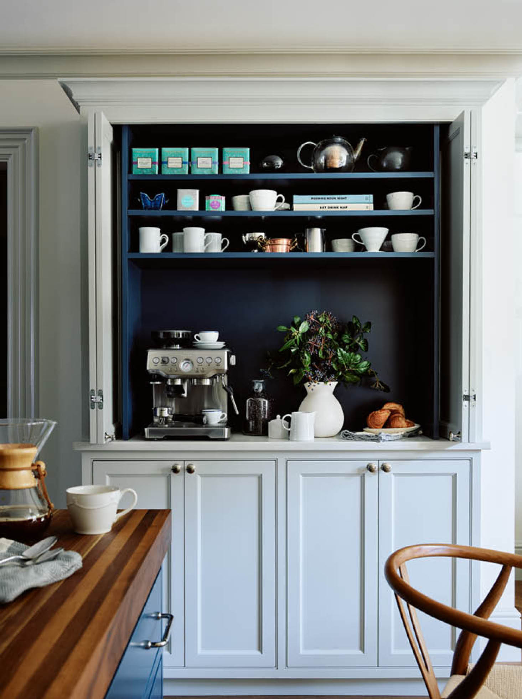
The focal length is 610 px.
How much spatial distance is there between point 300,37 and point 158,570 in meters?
2.32

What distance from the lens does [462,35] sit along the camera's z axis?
269cm

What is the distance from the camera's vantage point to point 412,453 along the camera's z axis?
240cm

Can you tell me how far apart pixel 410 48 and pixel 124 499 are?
7.71ft

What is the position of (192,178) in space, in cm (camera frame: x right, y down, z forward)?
(-28, -70, 248)

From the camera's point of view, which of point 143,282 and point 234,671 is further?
point 143,282

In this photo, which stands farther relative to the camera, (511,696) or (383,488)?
(383,488)

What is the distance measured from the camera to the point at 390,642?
7.89 feet

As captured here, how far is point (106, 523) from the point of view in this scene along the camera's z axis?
140 cm

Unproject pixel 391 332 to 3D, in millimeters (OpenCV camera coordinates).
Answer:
(617, -79, 2855)

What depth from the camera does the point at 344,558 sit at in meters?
2.41

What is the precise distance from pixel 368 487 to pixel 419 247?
1044 millimetres

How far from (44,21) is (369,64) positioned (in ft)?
4.76

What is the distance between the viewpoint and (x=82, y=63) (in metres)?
2.82

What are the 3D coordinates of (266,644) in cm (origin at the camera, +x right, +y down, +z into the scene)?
(2, 117, 240)

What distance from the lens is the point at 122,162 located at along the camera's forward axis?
248cm

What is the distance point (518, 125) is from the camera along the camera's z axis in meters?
3.38

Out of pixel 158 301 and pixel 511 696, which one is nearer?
pixel 511 696

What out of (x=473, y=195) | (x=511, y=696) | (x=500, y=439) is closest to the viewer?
(x=511, y=696)

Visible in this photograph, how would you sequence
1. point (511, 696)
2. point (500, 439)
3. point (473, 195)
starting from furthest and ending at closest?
1. point (500, 439)
2. point (473, 195)
3. point (511, 696)

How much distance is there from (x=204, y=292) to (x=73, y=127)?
3.22 feet

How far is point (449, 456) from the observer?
7.88 ft

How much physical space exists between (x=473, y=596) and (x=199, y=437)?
126cm
